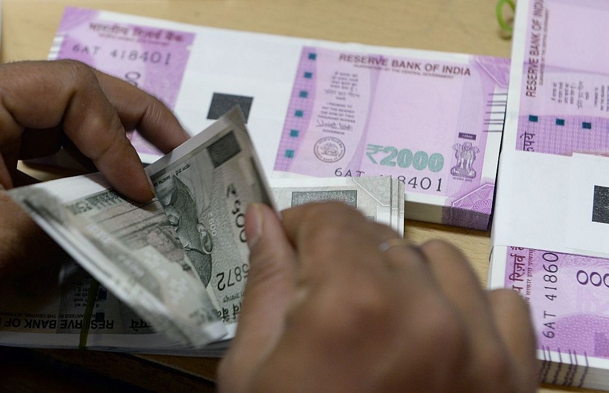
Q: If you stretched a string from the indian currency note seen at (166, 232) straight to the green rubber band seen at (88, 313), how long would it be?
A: About 38 mm.
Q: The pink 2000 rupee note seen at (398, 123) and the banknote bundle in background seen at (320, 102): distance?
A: About 32 mm.
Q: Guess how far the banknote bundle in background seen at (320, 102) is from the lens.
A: About 351 mm.
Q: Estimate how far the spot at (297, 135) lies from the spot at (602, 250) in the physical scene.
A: About 117 mm.
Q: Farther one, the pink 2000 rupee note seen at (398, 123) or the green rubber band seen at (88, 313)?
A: The pink 2000 rupee note.
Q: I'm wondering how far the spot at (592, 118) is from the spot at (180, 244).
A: About 159 mm.
